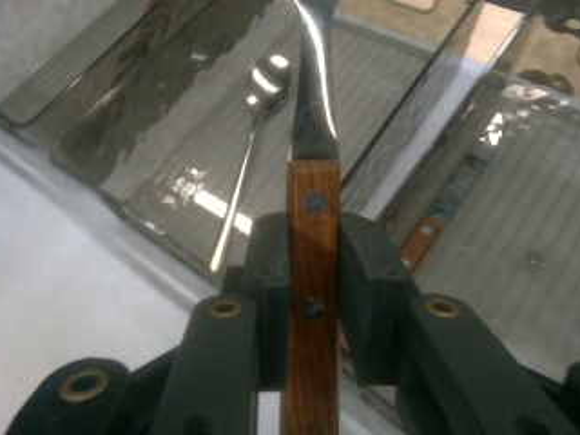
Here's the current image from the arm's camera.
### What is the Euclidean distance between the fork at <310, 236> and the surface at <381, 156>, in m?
approx 0.162 m

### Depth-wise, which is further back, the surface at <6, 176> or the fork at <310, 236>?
the surface at <6, 176>

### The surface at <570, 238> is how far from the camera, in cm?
Estimated at 24.8 cm.

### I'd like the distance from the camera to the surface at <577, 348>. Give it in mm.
That's 221 mm.

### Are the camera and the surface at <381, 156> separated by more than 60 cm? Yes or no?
No.

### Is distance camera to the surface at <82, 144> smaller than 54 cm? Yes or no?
Yes.

